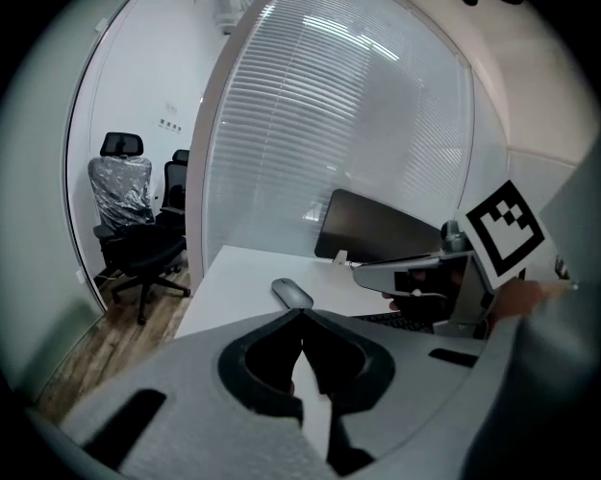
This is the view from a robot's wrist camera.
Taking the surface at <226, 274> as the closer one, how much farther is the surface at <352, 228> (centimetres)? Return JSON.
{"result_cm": 15.3}
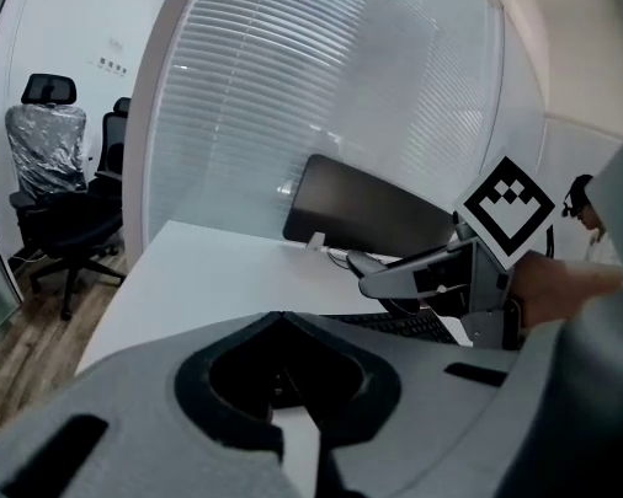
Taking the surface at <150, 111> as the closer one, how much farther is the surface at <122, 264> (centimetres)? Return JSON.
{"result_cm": 68.9}
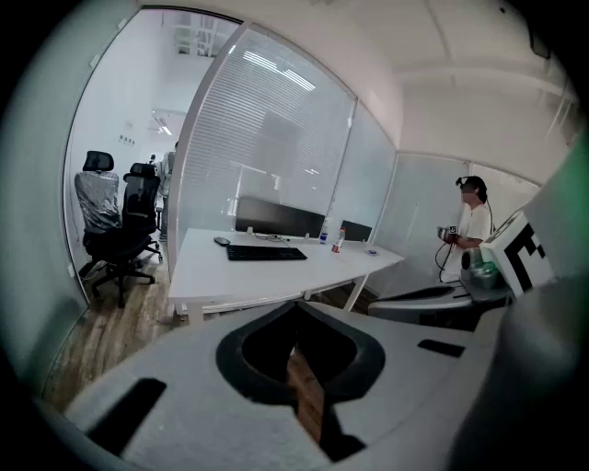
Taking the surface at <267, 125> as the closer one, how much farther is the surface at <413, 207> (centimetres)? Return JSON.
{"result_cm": 92.2}
